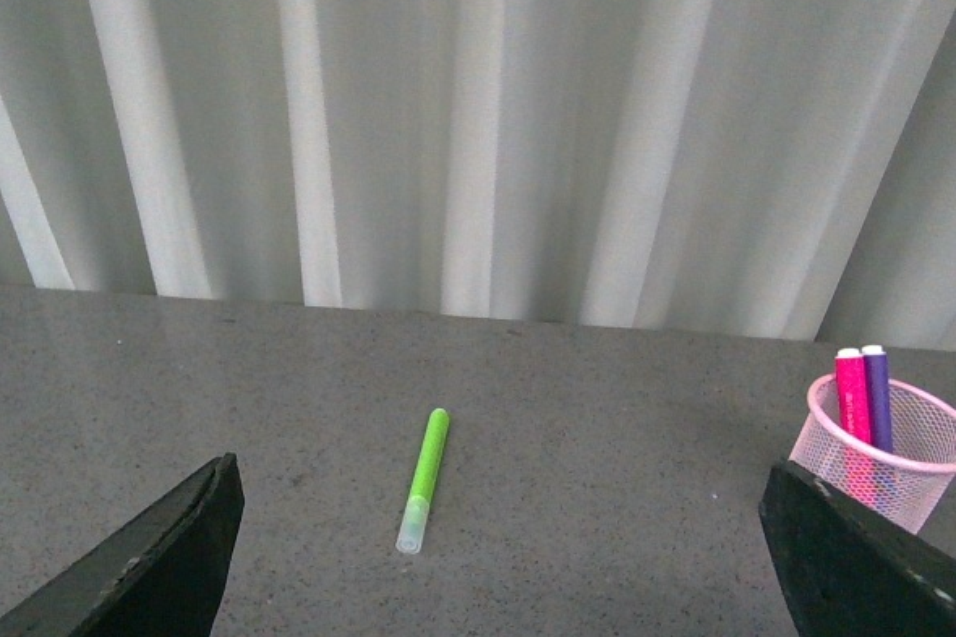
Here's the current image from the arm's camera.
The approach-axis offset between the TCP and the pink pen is 9.4 inches.
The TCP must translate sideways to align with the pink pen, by 9.5 inches to the right.
